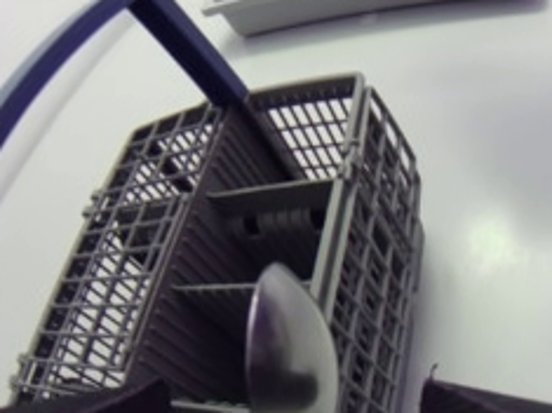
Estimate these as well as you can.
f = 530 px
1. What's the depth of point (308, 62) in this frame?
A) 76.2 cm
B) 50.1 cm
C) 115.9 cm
B) 50.1 cm
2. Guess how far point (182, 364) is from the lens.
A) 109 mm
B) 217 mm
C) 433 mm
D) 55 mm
B) 217 mm
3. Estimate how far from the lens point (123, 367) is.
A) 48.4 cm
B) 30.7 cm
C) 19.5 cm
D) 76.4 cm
C) 19.5 cm
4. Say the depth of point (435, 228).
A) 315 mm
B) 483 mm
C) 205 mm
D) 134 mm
A) 315 mm
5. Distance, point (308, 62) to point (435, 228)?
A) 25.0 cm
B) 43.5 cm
A) 25.0 cm
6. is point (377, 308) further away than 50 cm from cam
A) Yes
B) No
B) No
